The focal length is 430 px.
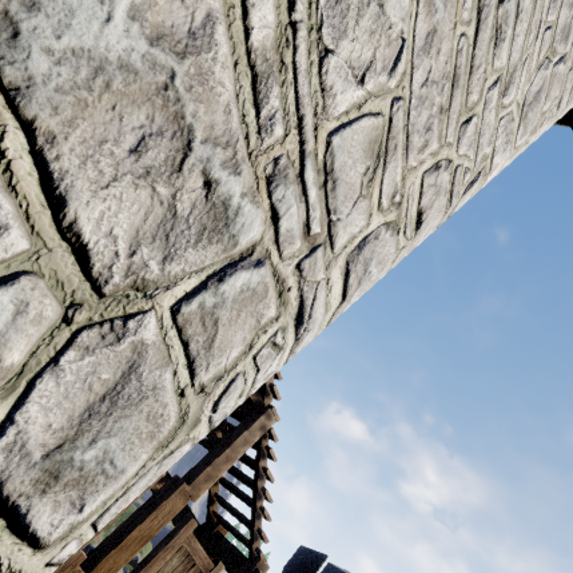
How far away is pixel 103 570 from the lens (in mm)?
5995

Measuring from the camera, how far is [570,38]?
14.9 feet

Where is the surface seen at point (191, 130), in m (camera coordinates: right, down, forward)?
(-0.33, -0.56, 1.55)

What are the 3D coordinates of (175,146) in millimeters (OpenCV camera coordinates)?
(-382, -494, 1528)

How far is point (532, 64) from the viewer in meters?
3.91

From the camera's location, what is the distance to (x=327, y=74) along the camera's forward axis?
1.95 m

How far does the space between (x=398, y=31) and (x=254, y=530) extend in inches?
324

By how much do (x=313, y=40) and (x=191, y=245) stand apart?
40.0 inches

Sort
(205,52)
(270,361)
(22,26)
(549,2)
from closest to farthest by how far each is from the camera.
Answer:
(22,26), (205,52), (270,361), (549,2)

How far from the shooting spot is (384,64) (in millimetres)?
2226

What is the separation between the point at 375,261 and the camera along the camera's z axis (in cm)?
294

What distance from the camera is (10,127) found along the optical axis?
3.84 ft

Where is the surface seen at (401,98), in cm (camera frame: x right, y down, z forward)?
(68, -111, 246)

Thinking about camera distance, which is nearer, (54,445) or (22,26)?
(22,26)

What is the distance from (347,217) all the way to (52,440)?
1.76m

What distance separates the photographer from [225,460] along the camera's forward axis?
7126 mm

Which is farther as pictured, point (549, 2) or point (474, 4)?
point (549, 2)

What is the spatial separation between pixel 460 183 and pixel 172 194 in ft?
9.29

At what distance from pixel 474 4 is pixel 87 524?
3638mm

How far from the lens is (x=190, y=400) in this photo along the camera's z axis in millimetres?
2049

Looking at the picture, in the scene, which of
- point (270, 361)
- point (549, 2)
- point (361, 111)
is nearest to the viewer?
point (361, 111)

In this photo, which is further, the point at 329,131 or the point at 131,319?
the point at 329,131

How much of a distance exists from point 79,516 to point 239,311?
1046 millimetres
